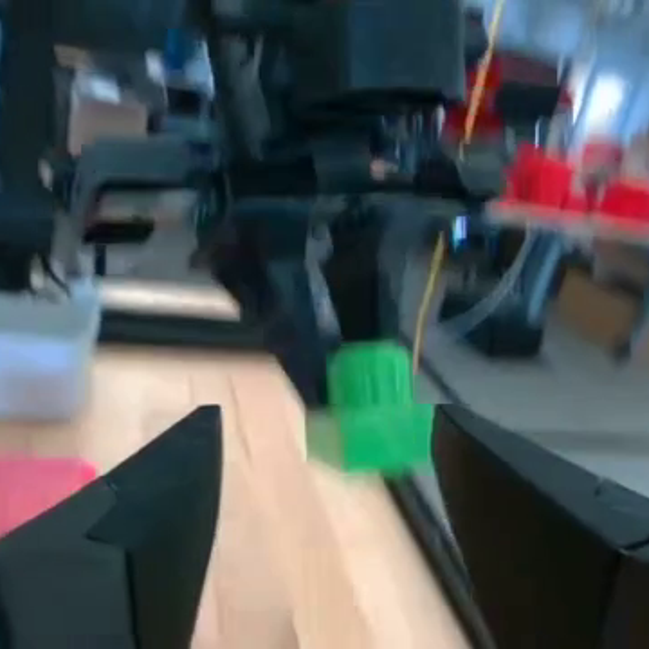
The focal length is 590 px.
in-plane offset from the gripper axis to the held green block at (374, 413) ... 2 cm to the right; 3 cm down
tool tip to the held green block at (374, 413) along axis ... 6 cm
